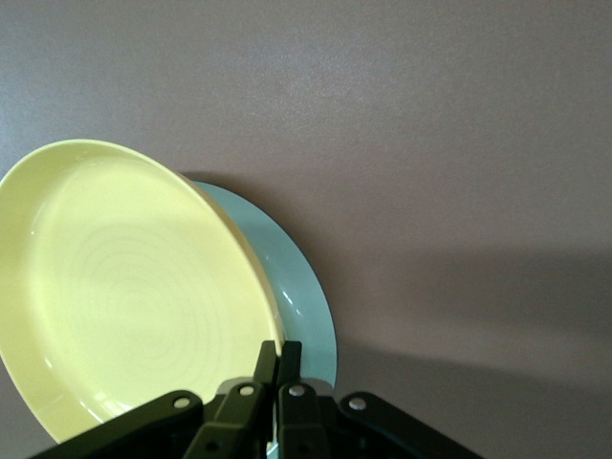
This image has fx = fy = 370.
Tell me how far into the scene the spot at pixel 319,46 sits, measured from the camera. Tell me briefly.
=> Roughly 17.0 cm from the viewpoint.
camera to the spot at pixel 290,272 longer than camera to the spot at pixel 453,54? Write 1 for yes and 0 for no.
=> 1
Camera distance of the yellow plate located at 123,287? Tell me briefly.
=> 19.4 cm.
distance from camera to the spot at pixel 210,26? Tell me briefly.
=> Maybe 18.6 cm.
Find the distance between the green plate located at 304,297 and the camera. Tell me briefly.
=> Depth: 18.4 cm.
